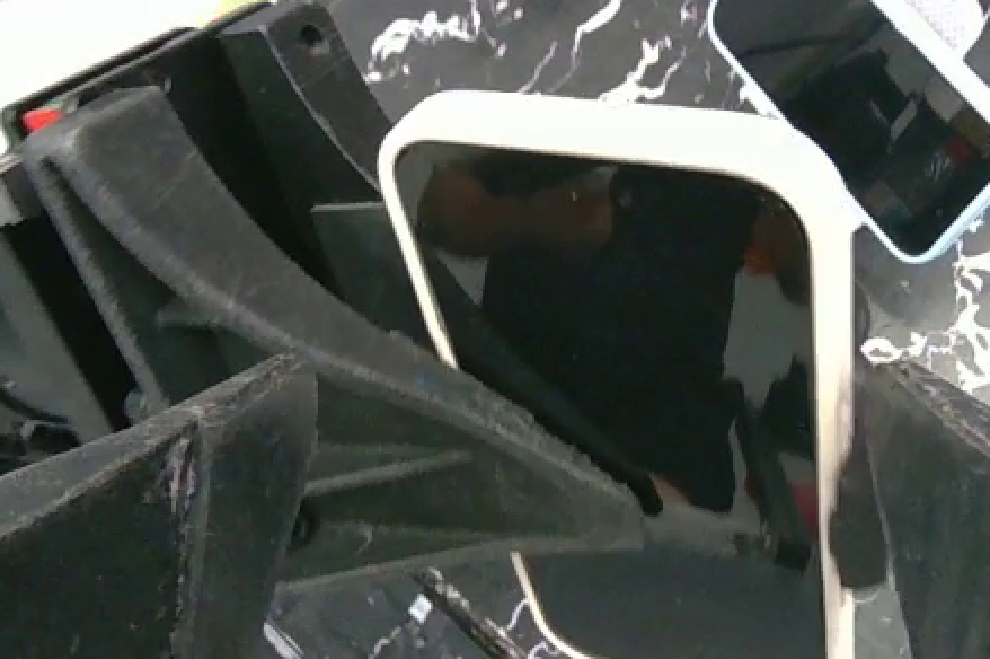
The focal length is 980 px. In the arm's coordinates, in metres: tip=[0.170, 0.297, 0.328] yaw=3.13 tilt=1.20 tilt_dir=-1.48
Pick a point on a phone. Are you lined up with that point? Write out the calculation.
Phone: at (625, 231)
Where the gripper would land if it went straight down: (616, 399)
Error right in the picture ≈ 0.009 m
Error up in the picture ≈ 0.020 m
Picture right, in the arm's axes = (cos(yaw), sin(yaw)) = (cos(3.13), sin(3.13)) = (-1.000, 0.012)
Picture up, in the arm's axes = (-sin(yaw), cos(yaw)) = (-0.012, -1.000)
Move = error right * picture right + error up * picture up = 0.009 * (-1.000, 0.012) + 0.020 * (-0.012, -1.000) = (-0.009, -0.020) m
Target = tip + move = (0.170, 0.297) + (-0.009, -0.020) = (0.161, 0.277) m
Length of the move = sqrt((-0.009)^2 + (-0.020)^2) = 0.022 m
Lined up (within 0.02 m)? 0.022 >= 0.02, so no
